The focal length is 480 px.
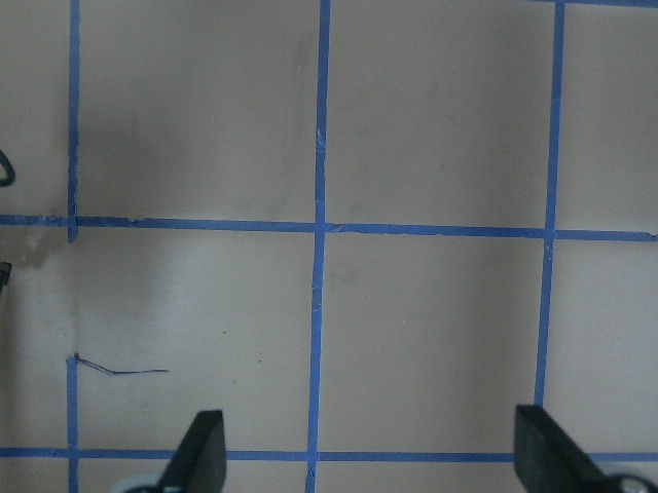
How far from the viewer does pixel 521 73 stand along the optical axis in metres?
0.486

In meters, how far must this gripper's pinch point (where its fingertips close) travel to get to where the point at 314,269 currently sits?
0.333

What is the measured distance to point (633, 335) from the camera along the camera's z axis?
0.509 meters

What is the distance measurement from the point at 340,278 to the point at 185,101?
236 mm

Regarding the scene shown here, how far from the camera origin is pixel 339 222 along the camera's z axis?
1.602 feet

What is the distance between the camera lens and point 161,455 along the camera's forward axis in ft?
1.626

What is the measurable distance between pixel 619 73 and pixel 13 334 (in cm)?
67.4

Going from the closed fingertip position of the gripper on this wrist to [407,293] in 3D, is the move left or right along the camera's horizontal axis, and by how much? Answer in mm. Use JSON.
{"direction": "right", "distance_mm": 68}

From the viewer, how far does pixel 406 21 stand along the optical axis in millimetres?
478

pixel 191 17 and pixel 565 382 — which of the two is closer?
pixel 191 17

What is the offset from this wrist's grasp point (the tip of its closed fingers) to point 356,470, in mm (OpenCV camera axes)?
(15, 180, 345)

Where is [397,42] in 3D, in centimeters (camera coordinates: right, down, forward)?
(6.6, -20.5, 47.9)

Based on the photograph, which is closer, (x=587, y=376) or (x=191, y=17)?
(x=191, y=17)

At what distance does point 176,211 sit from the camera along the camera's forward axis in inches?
18.92

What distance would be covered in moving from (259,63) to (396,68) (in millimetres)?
137

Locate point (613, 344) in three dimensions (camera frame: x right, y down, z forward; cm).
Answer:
(30.1, 10.5, 50.9)

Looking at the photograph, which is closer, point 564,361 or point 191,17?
point 191,17

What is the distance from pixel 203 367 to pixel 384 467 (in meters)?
0.218

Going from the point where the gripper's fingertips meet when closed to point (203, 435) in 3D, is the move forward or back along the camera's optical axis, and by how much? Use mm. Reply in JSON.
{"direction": "back", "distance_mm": 32}

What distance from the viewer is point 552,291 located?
0.502 metres

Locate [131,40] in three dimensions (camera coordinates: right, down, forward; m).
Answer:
(-0.196, -0.202, 0.468)

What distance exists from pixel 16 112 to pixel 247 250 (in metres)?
0.263

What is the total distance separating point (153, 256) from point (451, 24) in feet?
1.248

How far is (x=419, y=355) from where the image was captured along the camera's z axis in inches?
19.71

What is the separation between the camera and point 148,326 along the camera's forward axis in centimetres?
48.7
